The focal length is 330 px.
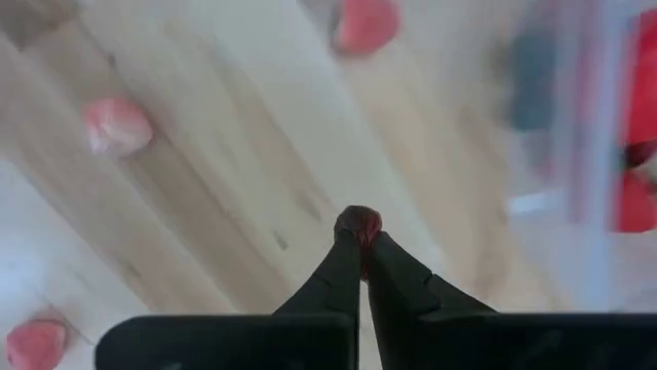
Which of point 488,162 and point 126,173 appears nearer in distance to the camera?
point 126,173

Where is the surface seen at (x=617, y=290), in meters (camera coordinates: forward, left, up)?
(0.241, -0.211, -0.076)

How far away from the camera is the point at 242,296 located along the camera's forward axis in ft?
0.692

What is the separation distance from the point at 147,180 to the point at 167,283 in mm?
65

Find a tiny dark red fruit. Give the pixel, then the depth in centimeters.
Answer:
[358, 222], 10.9 centimeters

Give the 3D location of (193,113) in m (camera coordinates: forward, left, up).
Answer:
(0.180, 0.074, 0.039)

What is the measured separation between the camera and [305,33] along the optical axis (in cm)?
17.5

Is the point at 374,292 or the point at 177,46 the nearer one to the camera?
the point at 374,292

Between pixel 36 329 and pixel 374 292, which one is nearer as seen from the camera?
pixel 374 292

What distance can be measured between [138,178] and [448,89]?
18.3 centimetres

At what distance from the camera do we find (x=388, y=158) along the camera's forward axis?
19.7 cm

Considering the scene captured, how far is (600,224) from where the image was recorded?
0.224 m

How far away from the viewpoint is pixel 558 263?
0.754 ft

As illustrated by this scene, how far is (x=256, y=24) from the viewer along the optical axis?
17.2 centimetres

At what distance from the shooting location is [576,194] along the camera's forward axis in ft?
0.711

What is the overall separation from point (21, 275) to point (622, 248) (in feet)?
1.278

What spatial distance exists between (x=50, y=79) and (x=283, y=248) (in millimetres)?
152

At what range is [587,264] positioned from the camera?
233 mm
